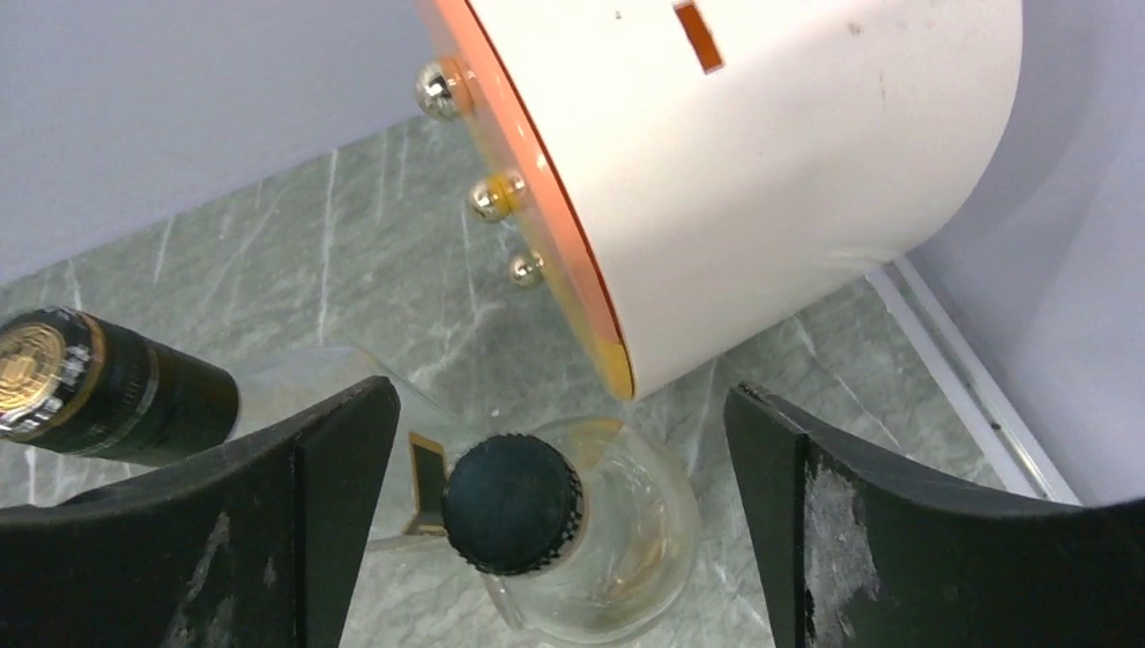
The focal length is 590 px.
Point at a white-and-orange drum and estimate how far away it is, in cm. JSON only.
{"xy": [756, 176], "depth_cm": 18.3}
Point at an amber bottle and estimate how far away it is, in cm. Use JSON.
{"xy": [135, 392], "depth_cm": 12.6}
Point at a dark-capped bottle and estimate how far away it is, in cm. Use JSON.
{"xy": [512, 502], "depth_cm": 11.8}
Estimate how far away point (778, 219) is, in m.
0.195
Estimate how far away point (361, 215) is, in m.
0.463
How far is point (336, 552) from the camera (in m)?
0.114
